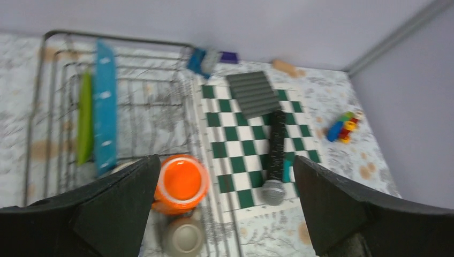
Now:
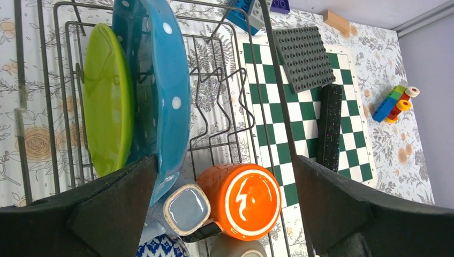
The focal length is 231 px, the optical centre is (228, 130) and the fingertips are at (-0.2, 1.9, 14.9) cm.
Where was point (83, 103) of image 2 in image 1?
[77, 125]
